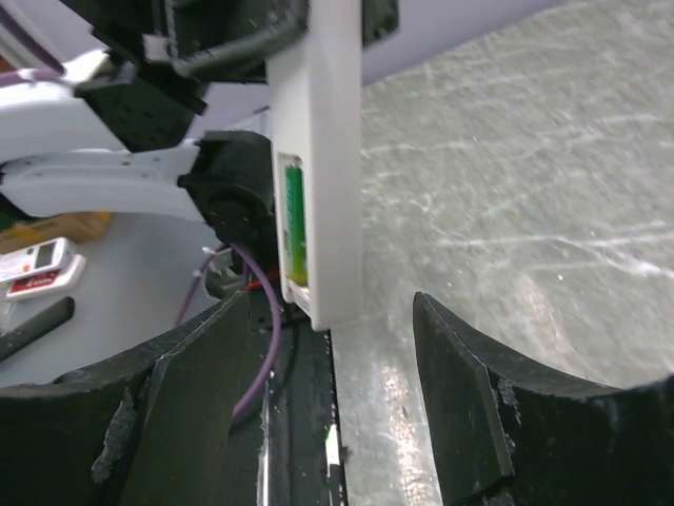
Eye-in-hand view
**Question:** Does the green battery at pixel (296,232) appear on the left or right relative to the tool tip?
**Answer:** left

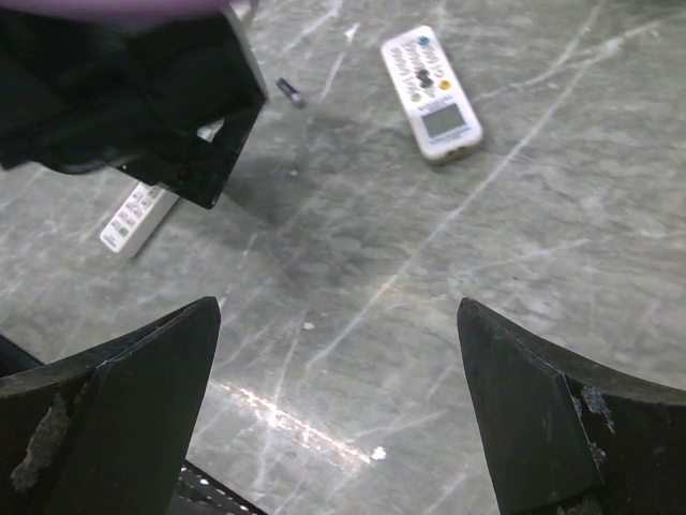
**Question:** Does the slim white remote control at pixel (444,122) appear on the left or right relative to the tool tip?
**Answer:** right

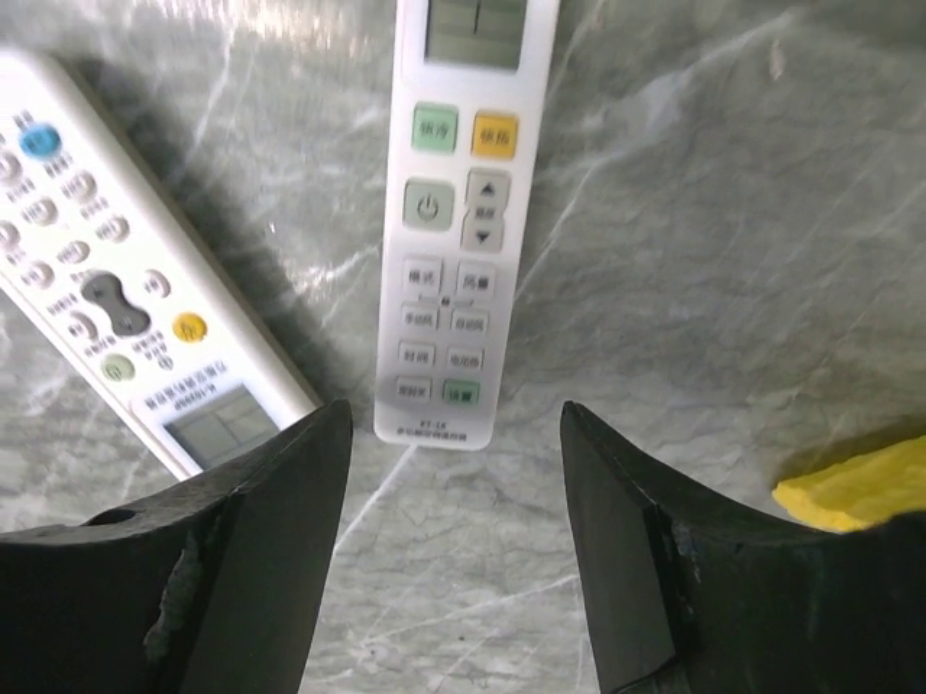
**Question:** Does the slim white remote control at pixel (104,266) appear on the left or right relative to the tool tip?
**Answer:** left

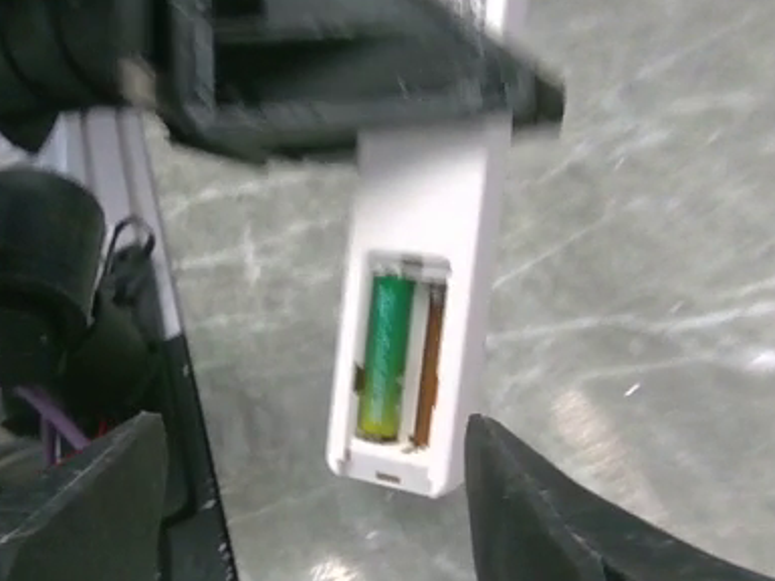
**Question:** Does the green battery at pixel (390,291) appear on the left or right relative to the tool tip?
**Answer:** right

